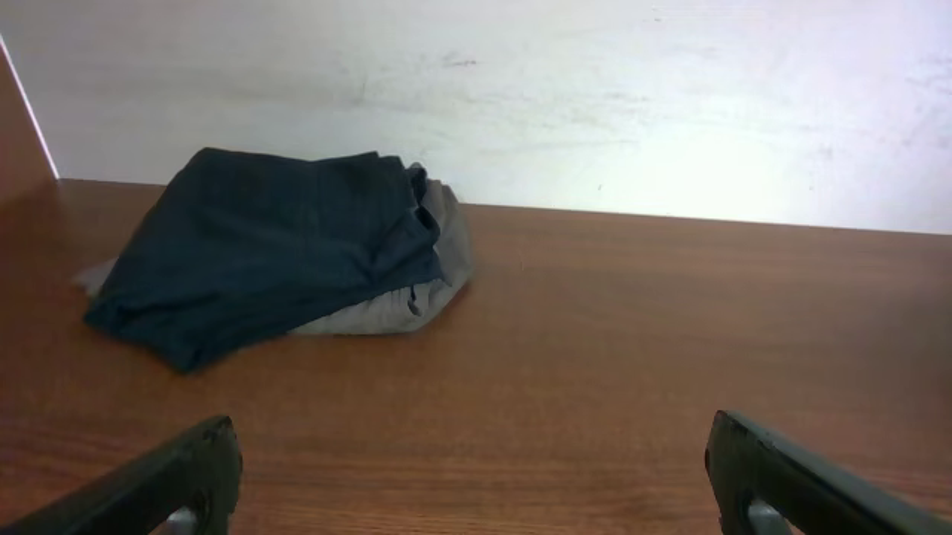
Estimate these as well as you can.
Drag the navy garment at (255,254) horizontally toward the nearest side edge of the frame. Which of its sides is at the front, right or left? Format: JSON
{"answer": "left"}

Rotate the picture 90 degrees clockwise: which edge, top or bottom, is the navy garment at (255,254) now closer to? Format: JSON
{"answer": "top"}

